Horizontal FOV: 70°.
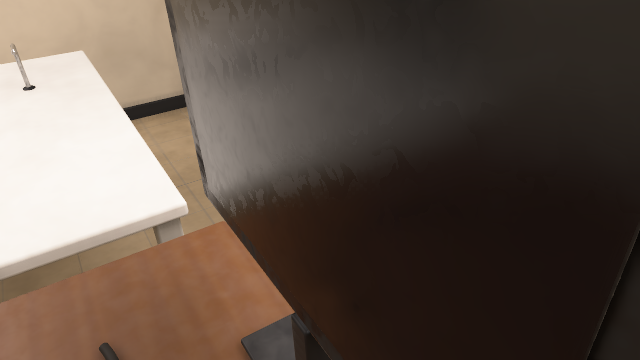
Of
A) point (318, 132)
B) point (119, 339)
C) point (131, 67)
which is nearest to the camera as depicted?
point (318, 132)

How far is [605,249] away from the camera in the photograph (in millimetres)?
178

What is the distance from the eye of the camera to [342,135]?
0.32 metres

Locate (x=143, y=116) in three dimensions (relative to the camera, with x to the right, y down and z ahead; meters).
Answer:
(-1.306, -0.470, 3.384)

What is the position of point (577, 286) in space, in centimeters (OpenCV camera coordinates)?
(10.9, 4.5, 19.4)

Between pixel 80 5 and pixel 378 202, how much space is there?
3.23m

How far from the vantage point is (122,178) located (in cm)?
115.5

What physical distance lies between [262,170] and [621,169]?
36.8 cm

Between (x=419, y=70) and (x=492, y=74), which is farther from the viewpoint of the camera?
(x=419, y=70)

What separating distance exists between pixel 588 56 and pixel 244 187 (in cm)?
45.0

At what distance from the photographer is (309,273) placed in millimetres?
464

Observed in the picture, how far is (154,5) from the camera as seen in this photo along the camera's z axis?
10.293 ft

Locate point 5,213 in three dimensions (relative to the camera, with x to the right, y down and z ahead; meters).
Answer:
(-0.717, 0.076, 1.042)

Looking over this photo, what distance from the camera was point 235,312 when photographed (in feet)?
2.63

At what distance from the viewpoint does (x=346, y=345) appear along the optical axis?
1.441ft

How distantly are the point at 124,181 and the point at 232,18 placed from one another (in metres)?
0.83

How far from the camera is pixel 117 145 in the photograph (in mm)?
1316

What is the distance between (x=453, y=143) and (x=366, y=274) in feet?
0.52

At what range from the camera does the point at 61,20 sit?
288.9 centimetres

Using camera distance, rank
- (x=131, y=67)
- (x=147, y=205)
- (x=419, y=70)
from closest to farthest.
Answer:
(x=419, y=70), (x=147, y=205), (x=131, y=67)

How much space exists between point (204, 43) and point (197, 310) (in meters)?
0.49

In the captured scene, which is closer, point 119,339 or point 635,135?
point 635,135

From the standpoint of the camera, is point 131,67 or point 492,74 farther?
point 131,67
